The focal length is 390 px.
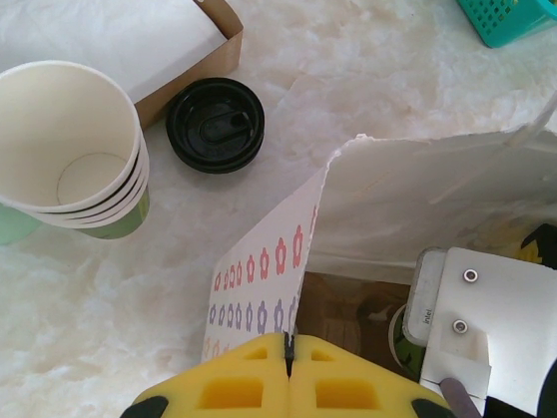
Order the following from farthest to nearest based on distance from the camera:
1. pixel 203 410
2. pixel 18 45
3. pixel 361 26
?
pixel 361 26
pixel 18 45
pixel 203 410

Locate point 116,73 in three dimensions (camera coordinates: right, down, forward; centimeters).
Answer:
(-14.9, -12.4, 36.2)

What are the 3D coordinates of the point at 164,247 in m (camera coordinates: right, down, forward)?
(-0.104, 0.036, 0.360)

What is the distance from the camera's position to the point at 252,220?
1.253 ft

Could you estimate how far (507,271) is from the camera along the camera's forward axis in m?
0.147

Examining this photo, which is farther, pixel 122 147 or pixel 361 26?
pixel 361 26

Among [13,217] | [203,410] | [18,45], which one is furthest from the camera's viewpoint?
[18,45]

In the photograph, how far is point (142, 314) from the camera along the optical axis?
34.2 cm

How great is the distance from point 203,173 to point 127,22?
0.526 ft

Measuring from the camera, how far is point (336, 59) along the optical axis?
0.449 metres

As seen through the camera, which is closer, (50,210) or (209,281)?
(50,210)

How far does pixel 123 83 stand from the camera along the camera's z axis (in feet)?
1.185

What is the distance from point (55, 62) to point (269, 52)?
0.259 meters

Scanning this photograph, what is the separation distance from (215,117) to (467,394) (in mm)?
321

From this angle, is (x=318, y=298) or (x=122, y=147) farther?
(x=318, y=298)

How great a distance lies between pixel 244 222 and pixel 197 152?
0.080 meters

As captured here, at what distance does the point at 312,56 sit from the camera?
44.4 cm

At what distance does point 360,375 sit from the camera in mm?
72

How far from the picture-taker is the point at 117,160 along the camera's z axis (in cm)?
31.9

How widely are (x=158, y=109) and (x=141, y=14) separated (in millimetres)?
100

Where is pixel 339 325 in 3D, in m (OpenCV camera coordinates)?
(0.053, 0.101, 0.336)

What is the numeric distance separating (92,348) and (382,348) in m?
0.241

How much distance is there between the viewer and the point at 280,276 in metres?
0.131
